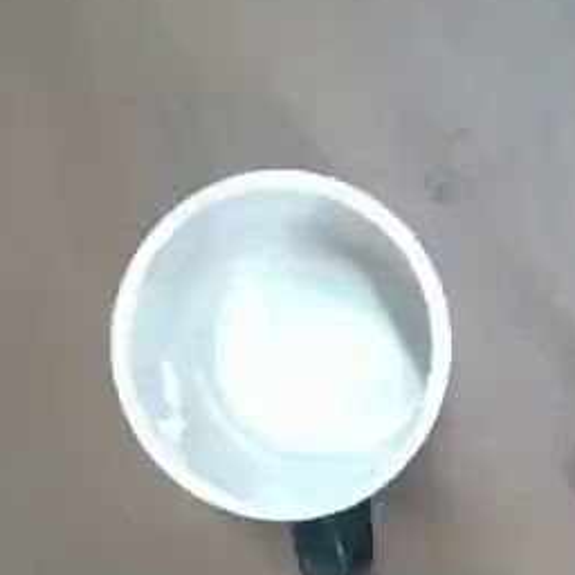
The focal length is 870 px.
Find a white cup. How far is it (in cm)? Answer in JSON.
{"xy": [279, 344], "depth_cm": 27.0}
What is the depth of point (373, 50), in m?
0.32
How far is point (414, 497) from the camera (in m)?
0.32
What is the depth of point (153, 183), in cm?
33.2
